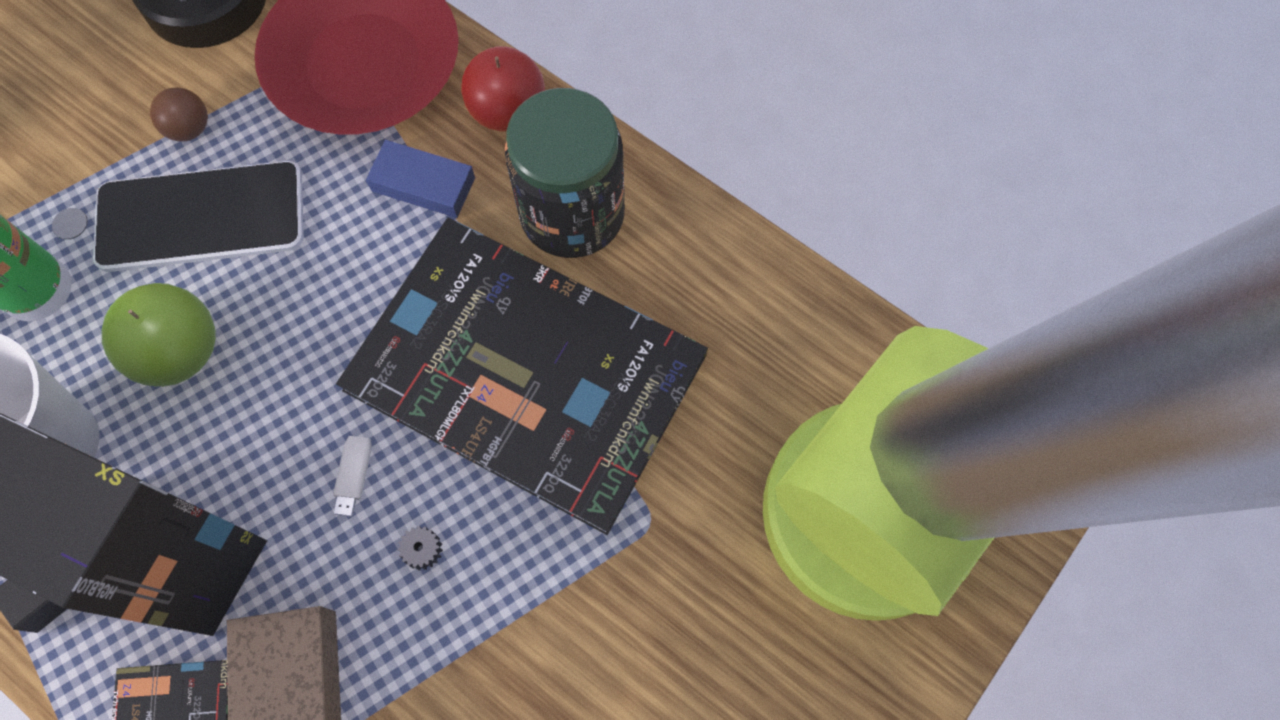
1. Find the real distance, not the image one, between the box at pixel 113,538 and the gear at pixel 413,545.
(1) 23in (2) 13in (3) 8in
3
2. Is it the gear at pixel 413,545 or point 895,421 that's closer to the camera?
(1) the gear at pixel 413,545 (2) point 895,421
2
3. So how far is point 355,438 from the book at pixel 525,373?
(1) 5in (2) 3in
1
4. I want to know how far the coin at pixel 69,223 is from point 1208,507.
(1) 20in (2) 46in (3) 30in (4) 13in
3
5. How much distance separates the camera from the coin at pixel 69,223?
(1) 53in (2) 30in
2
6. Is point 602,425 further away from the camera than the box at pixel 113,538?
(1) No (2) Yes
2
